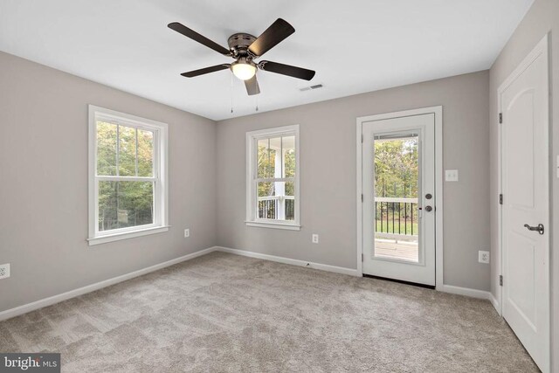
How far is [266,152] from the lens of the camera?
4.45 m

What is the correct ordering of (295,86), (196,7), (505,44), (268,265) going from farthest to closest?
(268,265)
(295,86)
(505,44)
(196,7)

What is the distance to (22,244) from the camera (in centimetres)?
250

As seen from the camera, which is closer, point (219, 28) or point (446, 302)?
point (219, 28)

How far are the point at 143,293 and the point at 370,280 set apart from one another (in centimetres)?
276

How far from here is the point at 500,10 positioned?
1.85m

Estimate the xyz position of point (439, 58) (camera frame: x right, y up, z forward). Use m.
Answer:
(1.58, 1.26, 2.54)

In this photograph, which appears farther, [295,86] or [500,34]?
[295,86]

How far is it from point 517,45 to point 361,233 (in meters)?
2.39

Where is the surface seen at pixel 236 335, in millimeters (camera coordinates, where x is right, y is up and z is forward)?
(-355, -1228, 2125)

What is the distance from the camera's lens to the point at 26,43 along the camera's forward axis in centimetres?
225

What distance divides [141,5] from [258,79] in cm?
145

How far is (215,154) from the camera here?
4883 millimetres

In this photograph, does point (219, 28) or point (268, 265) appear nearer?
point (219, 28)

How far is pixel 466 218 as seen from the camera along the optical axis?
2883mm

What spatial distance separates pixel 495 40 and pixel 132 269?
4691mm

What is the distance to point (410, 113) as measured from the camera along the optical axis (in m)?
3.17

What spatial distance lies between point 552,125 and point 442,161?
1.41 metres

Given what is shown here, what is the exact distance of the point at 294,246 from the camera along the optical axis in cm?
405

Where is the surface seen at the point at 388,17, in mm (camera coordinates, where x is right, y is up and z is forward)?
(816, 1265, 1940)

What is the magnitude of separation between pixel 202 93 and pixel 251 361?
3.08m

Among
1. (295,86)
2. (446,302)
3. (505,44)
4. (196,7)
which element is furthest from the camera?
(295,86)

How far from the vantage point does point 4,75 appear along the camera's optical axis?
2.39 m
